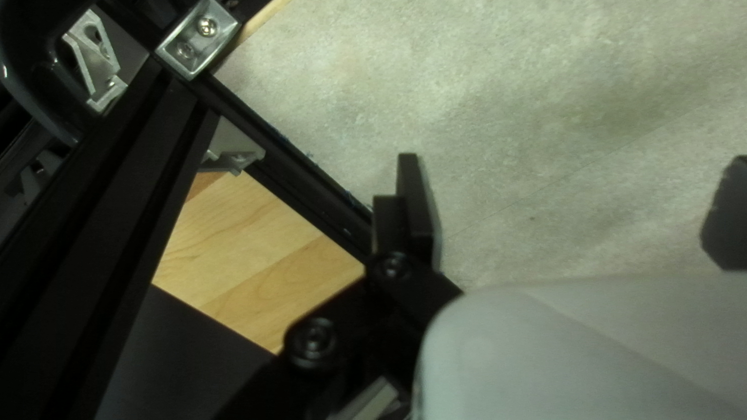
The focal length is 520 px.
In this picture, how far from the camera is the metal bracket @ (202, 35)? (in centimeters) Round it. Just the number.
23
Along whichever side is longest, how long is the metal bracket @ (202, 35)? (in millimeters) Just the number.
34
